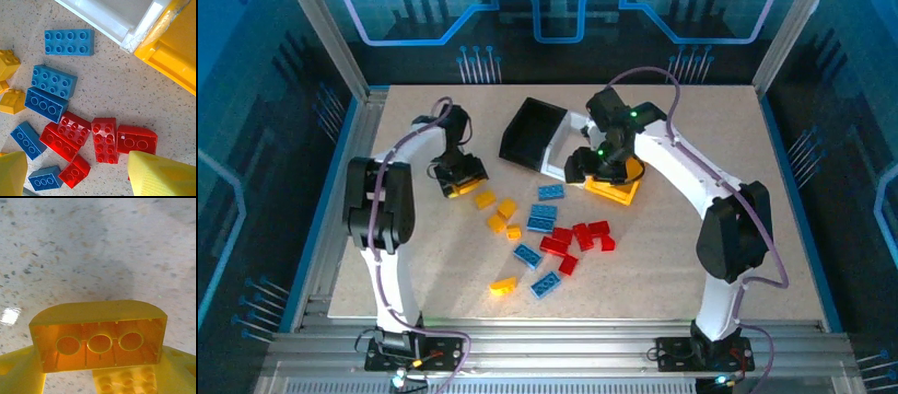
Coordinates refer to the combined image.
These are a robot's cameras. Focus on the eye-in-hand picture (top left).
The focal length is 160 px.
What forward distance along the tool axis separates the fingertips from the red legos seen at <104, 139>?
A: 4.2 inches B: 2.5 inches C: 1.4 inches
A
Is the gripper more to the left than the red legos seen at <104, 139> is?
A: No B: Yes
B
